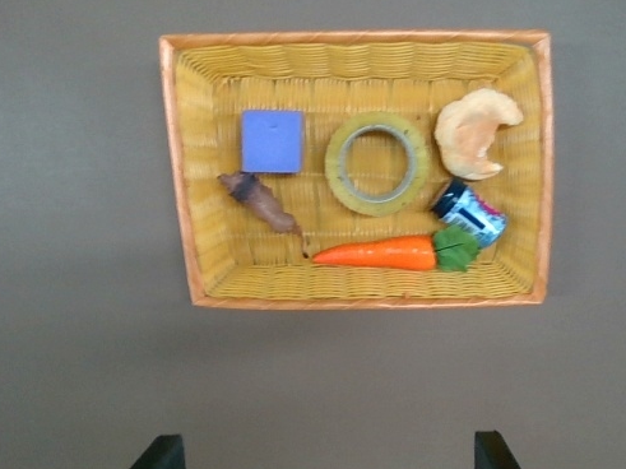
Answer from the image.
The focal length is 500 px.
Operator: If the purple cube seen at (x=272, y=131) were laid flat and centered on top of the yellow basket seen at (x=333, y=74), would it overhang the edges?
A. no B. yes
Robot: A.
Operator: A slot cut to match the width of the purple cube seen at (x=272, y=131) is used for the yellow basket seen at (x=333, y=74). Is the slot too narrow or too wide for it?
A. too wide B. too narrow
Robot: B.
